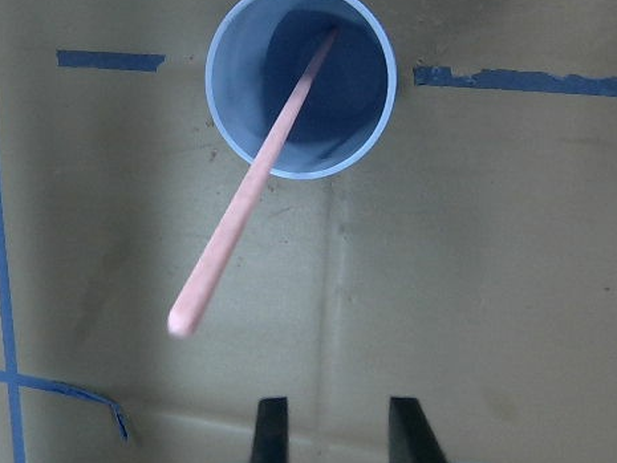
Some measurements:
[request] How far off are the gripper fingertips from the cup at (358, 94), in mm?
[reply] That's about 224 mm.
